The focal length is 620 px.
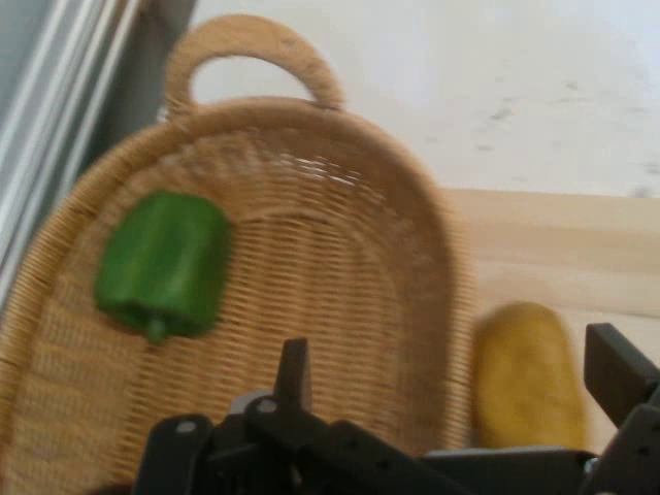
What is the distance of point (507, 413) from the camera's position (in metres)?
0.29

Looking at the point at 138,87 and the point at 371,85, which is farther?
the point at 138,87

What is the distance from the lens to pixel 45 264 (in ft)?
1.21

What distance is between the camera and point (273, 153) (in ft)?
1.27

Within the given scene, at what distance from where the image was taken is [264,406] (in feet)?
0.42

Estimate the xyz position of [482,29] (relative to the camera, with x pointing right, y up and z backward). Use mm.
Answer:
(101, 146, -422)

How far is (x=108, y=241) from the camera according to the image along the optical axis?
39.0cm

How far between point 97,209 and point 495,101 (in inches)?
10.16

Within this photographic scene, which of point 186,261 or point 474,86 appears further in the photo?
point 474,86

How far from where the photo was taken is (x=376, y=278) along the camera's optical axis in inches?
14.73

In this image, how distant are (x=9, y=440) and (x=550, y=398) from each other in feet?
0.95

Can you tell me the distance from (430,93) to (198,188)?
6.50 inches

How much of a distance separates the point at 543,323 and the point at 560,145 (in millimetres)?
130

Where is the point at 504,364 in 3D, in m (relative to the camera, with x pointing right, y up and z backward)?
(0.084, -0.057, -0.302)

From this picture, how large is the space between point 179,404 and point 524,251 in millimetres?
225

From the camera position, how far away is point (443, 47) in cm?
42.5

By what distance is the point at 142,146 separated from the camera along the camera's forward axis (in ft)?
1.23

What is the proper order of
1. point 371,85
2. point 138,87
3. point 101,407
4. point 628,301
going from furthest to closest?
point 138,87 > point 371,85 > point 101,407 > point 628,301

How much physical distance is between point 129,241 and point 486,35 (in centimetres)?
26.6

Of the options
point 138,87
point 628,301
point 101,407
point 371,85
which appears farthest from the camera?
point 138,87

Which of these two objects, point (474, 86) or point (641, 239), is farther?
point (474, 86)

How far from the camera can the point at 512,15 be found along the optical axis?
0.42 meters

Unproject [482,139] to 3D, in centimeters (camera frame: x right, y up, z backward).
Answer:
(9.5, 6.8, -39.5)
